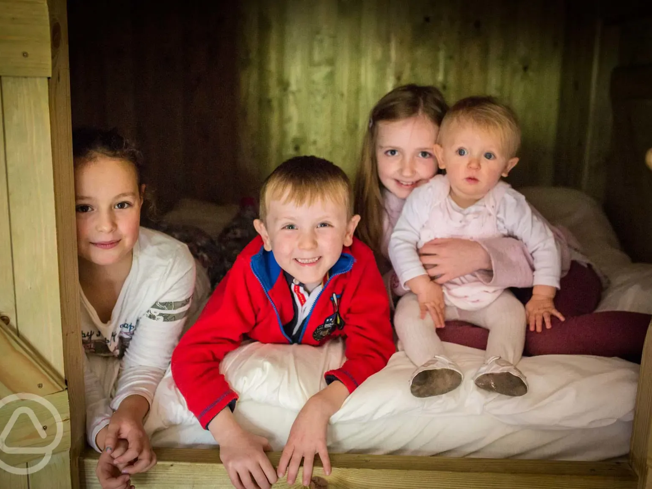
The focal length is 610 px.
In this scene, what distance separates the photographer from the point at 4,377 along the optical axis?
3.37 ft

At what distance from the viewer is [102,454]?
1.13m

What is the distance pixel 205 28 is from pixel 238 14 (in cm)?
13

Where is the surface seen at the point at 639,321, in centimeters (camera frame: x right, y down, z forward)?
(68, 17, 133)

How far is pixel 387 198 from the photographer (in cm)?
166

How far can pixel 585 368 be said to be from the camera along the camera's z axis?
126 centimetres

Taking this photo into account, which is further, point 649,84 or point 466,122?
point 649,84

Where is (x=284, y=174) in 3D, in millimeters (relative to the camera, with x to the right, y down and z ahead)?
(-85, -143, 1248)

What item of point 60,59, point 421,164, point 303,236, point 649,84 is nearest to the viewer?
point 60,59

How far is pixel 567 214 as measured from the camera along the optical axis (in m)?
2.05

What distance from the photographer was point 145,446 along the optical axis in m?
1.13

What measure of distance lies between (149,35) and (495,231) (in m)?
1.41

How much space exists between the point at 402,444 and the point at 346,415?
5.4 inches

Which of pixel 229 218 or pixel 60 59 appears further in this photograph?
pixel 229 218

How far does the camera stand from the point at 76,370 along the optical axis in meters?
1.13

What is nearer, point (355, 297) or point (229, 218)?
point (355, 297)

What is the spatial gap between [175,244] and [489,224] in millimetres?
741

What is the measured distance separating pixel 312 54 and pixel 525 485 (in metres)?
1.64

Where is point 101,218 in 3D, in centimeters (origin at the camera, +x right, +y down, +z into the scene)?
(-44, -5, 120)

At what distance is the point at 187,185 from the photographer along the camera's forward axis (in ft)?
7.63

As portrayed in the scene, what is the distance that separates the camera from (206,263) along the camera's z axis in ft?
5.65

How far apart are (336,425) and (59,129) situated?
0.74 meters

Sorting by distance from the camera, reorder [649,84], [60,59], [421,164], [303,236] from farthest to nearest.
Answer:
[649,84]
[421,164]
[303,236]
[60,59]
